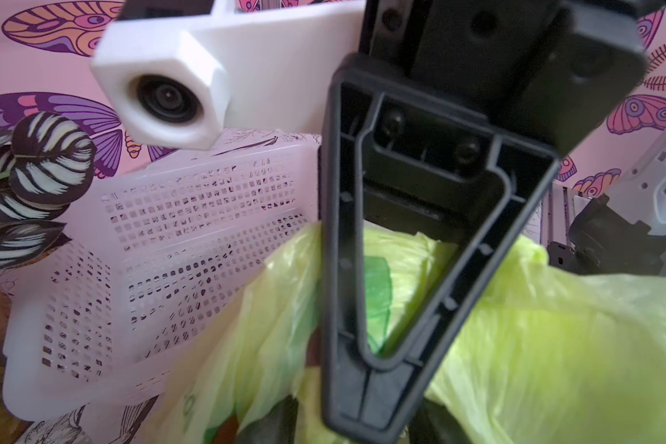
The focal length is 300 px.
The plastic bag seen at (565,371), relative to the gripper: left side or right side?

Right for the plastic bag seen at (565,371).

